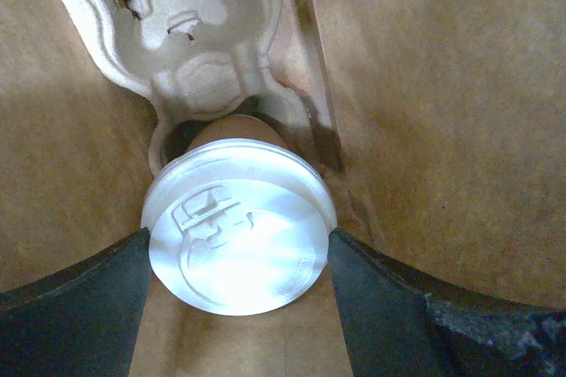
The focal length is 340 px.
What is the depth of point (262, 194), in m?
0.126
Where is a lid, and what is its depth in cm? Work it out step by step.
Location: (239, 217)
Edge pixels: (149, 248), (331, 204)
Size in the image = sqrt((331 - 149)^2 + (248 - 204)^2) = 187 px
Physical size ≈ 7.6 cm
Depth = focal length * physical size / size in the image = 340 * 7.6 / 187 = 13.8 cm
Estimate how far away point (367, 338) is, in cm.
10.2
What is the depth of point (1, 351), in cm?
5.6
